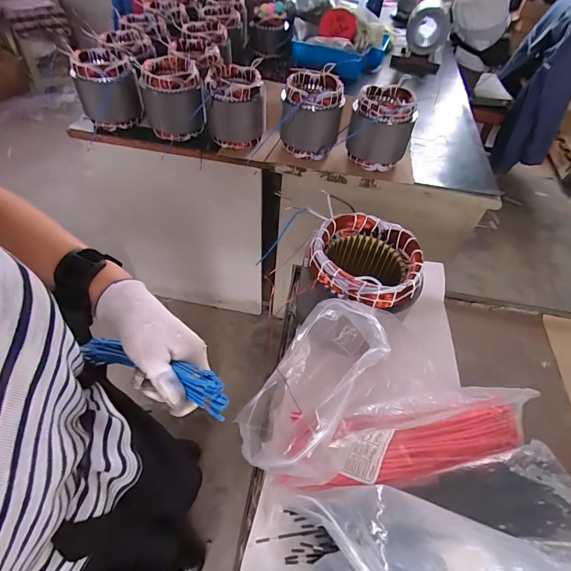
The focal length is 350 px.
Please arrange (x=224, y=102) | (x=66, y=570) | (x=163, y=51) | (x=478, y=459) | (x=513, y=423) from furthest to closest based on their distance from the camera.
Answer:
(x=163, y=51)
(x=224, y=102)
(x=513, y=423)
(x=478, y=459)
(x=66, y=570)

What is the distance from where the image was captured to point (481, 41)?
1.990 m

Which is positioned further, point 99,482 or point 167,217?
point 167,217

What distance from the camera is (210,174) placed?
3.323ft

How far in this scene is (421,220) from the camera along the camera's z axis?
1114mm

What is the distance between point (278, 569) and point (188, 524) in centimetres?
85.7

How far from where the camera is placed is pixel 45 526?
22.9cm

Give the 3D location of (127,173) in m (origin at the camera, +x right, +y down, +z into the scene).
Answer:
(-0.500, -0.357, 1.117)

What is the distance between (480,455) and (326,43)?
1.335m

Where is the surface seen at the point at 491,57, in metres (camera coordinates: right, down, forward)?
(1.275, -1.415, 2.181)

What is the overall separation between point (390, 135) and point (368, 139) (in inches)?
2.38

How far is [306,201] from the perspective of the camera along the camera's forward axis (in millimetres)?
1040

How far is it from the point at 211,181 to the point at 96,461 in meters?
0.836

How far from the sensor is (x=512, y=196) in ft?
8.056

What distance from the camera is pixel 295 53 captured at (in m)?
1.286

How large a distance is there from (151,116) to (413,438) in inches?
37.80

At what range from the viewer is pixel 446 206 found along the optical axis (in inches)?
39.40

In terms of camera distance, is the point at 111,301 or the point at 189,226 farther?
the point at 189,226

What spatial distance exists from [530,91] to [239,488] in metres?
2.550

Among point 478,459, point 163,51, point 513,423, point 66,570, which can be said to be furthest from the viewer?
point 163,51

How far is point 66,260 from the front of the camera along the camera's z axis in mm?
328

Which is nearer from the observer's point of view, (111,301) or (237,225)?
(111,301)

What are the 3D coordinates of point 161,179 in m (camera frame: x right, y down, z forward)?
(-0.384, -0.328, 1.090)
